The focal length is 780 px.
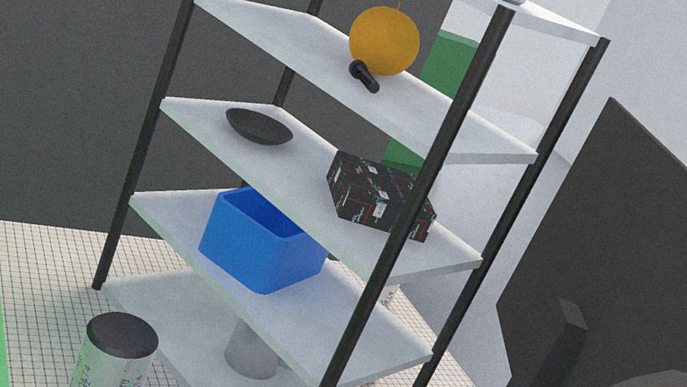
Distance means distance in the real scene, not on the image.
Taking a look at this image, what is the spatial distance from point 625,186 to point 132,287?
63.8cm

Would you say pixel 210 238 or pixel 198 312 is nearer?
pixel 210 238

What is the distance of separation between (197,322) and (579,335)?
0.49 m

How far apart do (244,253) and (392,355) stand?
0.20 meters

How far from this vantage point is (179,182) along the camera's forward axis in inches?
53.37

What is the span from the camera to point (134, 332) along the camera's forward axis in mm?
803

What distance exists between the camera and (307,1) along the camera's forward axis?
1.28m

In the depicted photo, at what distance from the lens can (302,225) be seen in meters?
0.79

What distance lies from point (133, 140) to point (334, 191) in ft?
1.78

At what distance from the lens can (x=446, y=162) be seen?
703mm

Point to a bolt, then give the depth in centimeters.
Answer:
[363,75], 78.5 centimeters

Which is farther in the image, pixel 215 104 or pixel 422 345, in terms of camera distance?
pixel 215 104

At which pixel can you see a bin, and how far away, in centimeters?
(256,245), 88.0 centimeters

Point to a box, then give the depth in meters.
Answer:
(374, 194), 0.818 meters

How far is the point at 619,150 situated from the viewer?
931 mm

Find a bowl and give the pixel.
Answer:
(258, 127)

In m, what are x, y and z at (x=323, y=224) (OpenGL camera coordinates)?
(-0.021, -0.032, -0.793)

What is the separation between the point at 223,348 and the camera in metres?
1.01

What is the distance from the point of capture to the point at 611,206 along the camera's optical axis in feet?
2.92

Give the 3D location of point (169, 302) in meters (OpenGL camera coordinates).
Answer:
(-0.235, -0.147, -1.050)

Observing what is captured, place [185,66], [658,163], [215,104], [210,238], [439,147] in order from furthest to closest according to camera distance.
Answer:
[185,66], [215,104], [210,238], [658,163], [439,147]
